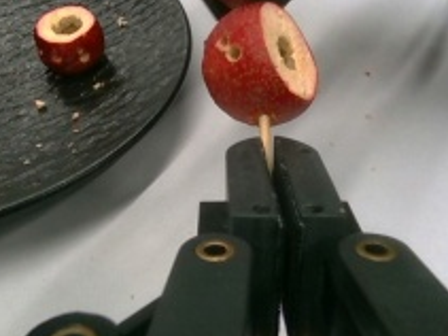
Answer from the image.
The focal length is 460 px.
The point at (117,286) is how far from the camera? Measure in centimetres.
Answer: 15 centimetres.
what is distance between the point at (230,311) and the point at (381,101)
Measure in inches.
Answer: 7 inches.
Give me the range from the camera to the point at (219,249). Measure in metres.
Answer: 0.07 metres.
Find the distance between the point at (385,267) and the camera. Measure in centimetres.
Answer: 7 centimetres.
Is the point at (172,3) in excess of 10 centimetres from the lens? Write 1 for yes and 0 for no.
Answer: 1
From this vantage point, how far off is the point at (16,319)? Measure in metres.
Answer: 0.14 metres.
